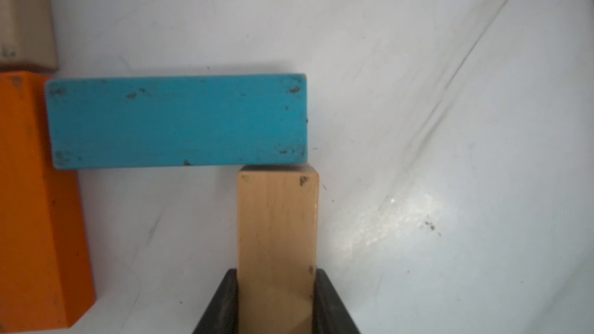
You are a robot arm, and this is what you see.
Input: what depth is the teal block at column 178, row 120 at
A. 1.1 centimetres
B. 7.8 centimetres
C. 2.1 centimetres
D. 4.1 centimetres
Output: B
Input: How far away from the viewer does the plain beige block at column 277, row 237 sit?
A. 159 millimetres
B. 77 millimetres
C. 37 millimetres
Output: B
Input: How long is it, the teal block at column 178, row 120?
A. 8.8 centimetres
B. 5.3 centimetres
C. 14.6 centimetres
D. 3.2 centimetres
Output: A
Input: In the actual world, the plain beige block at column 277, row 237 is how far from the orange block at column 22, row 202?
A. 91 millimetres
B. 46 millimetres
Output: A
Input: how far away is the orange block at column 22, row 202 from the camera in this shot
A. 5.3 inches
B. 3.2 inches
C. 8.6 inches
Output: B
